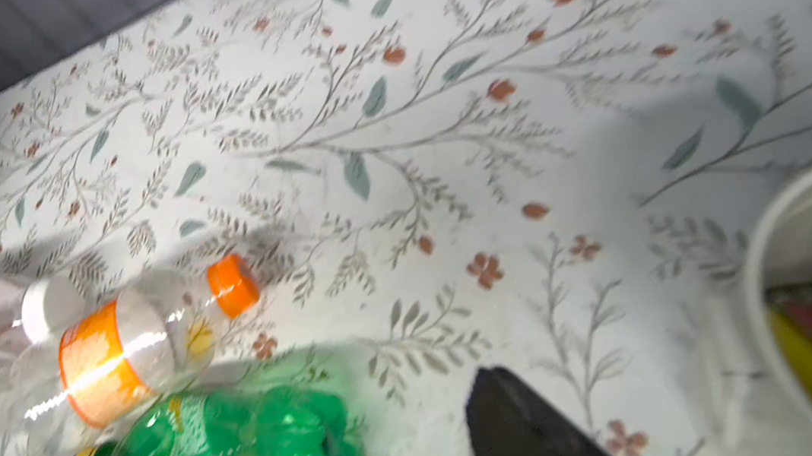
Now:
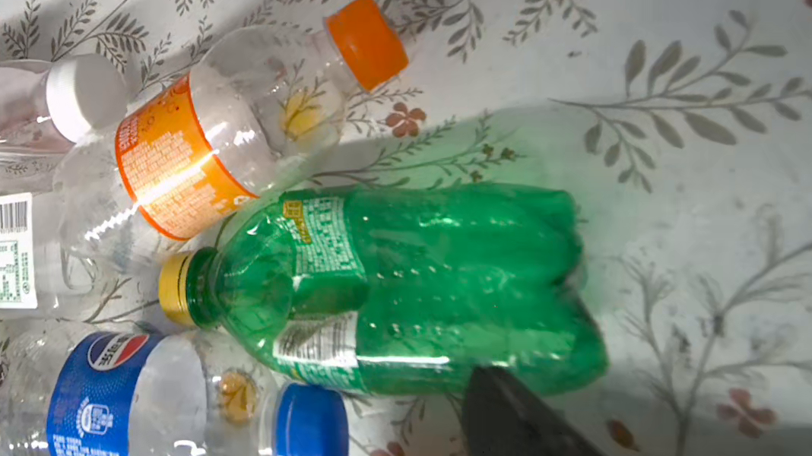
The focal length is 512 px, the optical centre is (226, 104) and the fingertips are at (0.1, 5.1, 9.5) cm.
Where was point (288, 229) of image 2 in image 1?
[169, 420]
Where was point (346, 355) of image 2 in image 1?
out of view
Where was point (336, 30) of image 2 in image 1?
[210, 274]
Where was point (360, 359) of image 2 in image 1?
out of view
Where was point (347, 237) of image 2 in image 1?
[204, 425]
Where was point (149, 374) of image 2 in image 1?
out of view
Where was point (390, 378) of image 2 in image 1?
out of view
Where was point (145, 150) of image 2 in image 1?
[79, 345]
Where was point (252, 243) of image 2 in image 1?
[143, 432]
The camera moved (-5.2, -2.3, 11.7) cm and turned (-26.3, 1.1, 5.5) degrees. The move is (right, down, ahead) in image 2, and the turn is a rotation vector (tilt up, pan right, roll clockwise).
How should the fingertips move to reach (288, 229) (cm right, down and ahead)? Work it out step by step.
In image 1: (169, 420)
Lens distortion: small
Corrected for the turn = (169, 420) rotated by (26.3, -1.1, -5.5) degrees = (184, 156)
Parallax in x = 184 − 288 = -104 px
Pixels from centre = 184 − 226 = -42 px
Depth = (focal length × move right − pixels from centre × move ahead) / parallax = (512 × (-5.2) − (-42) × 11.7) / (-104) = (-2662.4 − (-491.4)) / (-104) = -2171 / (-104) = 20.9 cm
Right of the camera ≈ 2.5 cm
Down from the camera ≈ 4.8 cm
Offset = (right, down, depth) − fingertips = (2.5, 4.8, 20.9) − (0.1, 5.1, 9.5) = (2.4, -0.3, 11.4) cm
Between the fingers? no
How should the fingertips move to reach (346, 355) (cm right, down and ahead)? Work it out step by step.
In image 1: out of view, so can't triangulate
Depth ≈ 17.1 cm
Right of the camera ≈ 4.0 cm
Down from the camera ≈ 7.8 cm
Offset = (right, down, depth) − fingertips = (4.0, 7.8, 17.1) − (0.1, 5.1, 9.5) = (3.9, 2.7, 7.6) cm
Between the fingers? no
